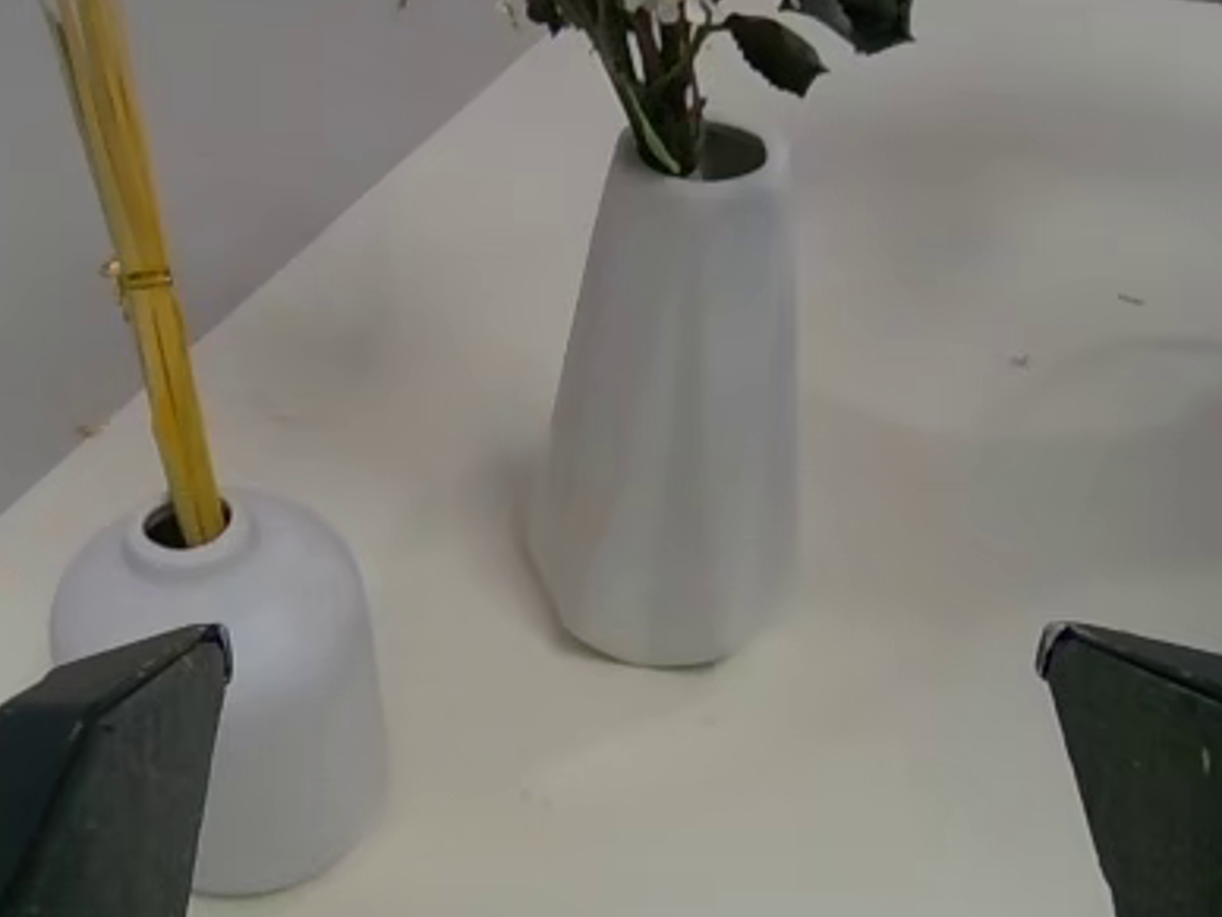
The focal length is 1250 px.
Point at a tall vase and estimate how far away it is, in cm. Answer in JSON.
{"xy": [662, 521], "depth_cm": 31.6}
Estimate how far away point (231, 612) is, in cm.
25.5
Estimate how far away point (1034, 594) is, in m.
0.371
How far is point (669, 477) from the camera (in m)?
0.307
